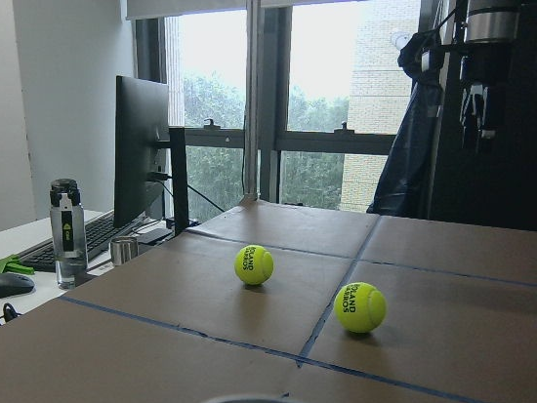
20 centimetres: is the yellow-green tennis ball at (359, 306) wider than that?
Nope
